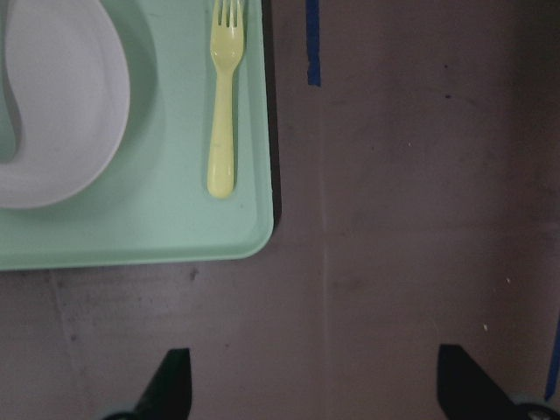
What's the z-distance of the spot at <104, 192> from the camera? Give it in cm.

Roughly 34.4cm from the viewpoint.

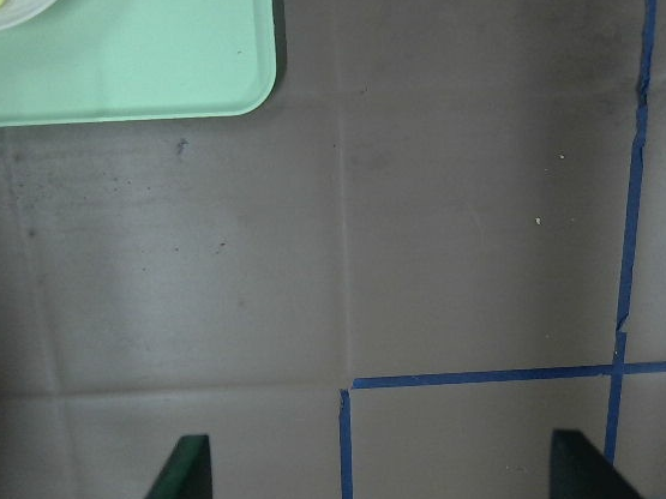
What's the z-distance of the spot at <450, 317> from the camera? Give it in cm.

Roughly 45.9cm from the viewpoint.

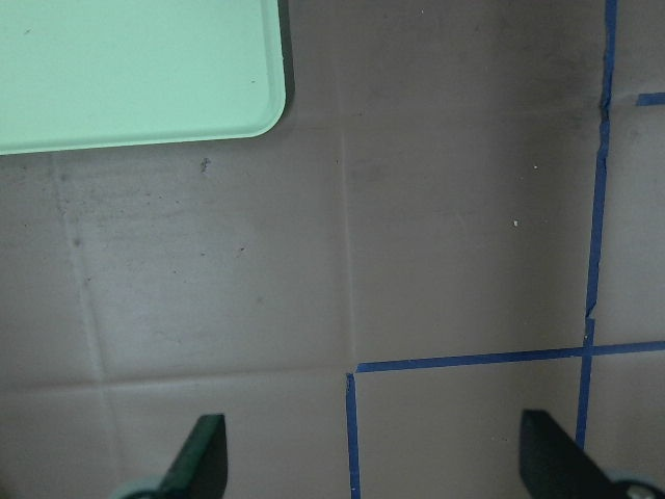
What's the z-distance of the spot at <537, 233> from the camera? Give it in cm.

Roughly 44.1cm from the viewpoint.

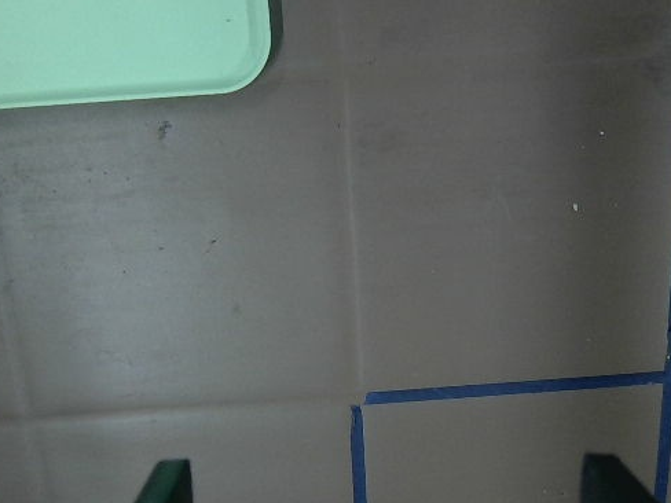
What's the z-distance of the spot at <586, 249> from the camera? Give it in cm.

Roughly 44.7cm from the viewpoint.

